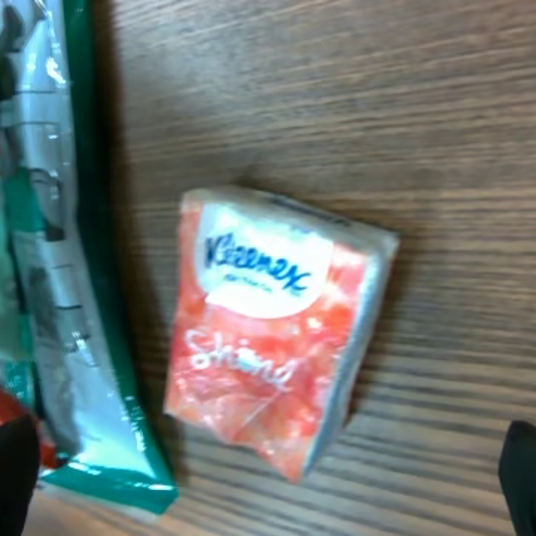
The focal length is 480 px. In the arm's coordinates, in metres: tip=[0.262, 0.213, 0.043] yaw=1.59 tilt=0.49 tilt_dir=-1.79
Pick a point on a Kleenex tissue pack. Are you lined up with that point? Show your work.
Kleenex tissue pack: at (274, 346)
Spot straight below the gripper: (325, 373)
Gap right in the image ≈ -0.014 m
Gap up in the image ≈ 0.004 m
Image right, in the arm's axes = (cos(yaw), sin(yaw)) = (cos(1.59), sin(1.59)) = (-0.019, 1.000)
Image up, in the arm's axes = (-sin(yaw), cos(yaw)) = (-1.000, -0.019)
Move = gap right · image right + gap up · image up = -0.014 · (-0.019, 1.000) + 0.004 · (-1.000, -0.019) = (-0.004, -0.014) m
Goal = tip + move = (0.262, 0.213) + (-0.004, -0.014) = (0.258, 0.199) m
Distance to move = √((-0.004)² + (-0.014)²) = 0.015 m
Lined up (within 0.02 m)? 0.015 < 0.02, so yes
